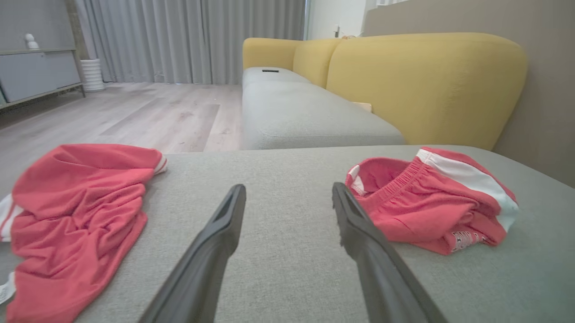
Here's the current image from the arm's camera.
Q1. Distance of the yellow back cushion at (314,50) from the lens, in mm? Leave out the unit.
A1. 1914

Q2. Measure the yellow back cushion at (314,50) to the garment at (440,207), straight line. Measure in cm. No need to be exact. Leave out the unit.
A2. 199

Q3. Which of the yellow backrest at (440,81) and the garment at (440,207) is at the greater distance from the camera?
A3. yellow backrest

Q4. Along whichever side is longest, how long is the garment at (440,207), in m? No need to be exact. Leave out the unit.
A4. 0.23

